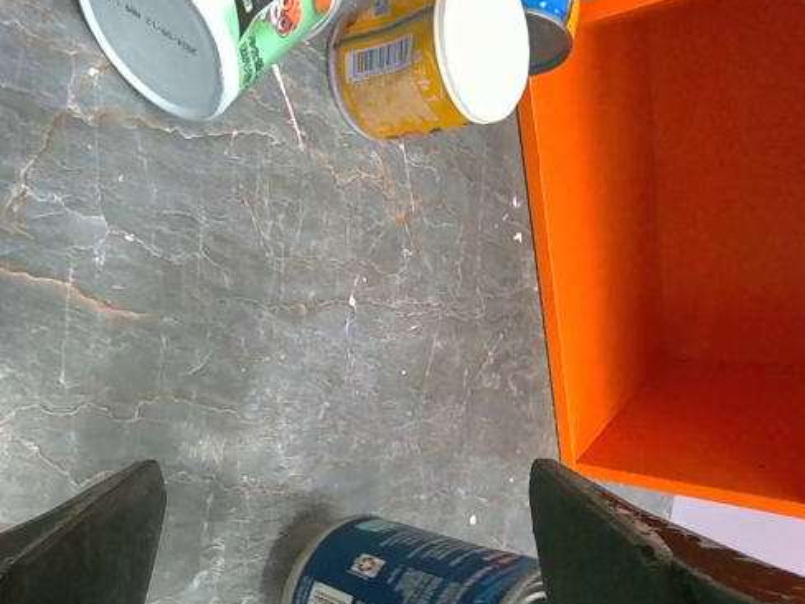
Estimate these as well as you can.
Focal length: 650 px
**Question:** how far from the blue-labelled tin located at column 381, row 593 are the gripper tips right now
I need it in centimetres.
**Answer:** 12.6

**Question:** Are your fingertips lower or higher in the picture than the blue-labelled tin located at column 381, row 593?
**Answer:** higher

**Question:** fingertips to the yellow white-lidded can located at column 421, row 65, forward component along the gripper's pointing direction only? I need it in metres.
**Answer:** 0.204

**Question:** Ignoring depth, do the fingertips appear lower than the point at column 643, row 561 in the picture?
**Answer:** no

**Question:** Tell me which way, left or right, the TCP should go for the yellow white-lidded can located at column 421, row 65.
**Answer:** right

